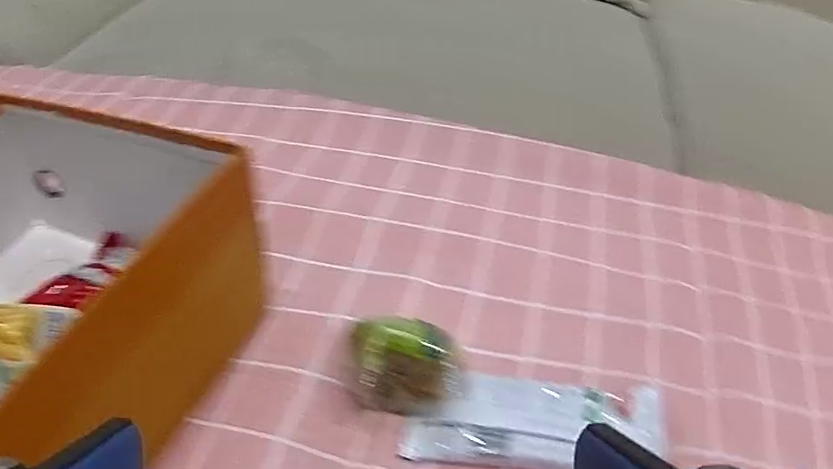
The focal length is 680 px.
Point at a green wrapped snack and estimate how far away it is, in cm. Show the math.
Location: (398, 362)
Edges: (348, 366), (458, 366)
Span in the image = 458 − 348 = 110 px
Physical span ≈ 5.8 cm
Distance = focal length × physical span ÷ span in the image = 680 × 5.8 ÷ 110 = 35.9 cm
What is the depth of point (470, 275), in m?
0.433
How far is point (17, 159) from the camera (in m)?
0.428
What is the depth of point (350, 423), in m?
0.349
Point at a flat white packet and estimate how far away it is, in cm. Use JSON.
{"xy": [527, 420], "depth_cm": 33.8}
